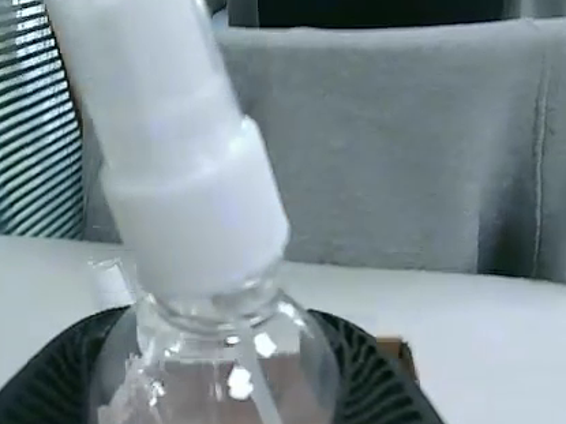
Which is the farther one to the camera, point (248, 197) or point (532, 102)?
point (532, 102)

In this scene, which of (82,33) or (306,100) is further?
(306,100)

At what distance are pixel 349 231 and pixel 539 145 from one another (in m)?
0.159

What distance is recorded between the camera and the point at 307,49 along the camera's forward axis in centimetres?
46.0

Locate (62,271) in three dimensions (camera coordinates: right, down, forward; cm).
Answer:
(-20.3, 5.5, 55.1)

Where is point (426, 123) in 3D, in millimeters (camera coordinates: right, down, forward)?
(105, -65, 466)

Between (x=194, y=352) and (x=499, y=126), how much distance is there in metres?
0.426

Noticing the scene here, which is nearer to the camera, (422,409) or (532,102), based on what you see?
(422,409)

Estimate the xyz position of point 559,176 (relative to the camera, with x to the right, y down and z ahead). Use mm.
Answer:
(219, -28, 508)

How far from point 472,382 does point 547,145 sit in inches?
8.03

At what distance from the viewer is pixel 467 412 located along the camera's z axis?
1.241 ft

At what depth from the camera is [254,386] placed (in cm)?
9.2

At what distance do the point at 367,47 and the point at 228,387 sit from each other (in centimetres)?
39.3

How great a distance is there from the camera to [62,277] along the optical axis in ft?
1.783

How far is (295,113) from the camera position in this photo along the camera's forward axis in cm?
47.9

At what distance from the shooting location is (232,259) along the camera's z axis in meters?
0.085

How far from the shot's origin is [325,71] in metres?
0.462

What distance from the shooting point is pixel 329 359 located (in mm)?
103

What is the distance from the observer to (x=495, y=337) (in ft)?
1.450

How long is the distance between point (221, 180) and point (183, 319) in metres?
0.023
